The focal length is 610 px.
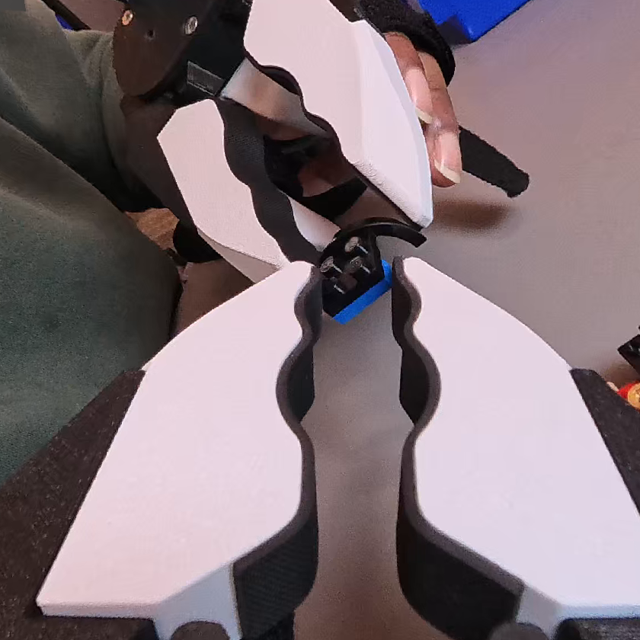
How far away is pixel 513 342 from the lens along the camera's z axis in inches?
3.88

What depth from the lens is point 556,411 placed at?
0.085 metres

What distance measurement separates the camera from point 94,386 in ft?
1.114

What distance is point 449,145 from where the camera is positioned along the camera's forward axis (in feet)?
0.605

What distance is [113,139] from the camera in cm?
41.5

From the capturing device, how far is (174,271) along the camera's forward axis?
0.447 metres

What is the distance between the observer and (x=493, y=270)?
0.263 m

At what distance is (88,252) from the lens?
14.24 inches
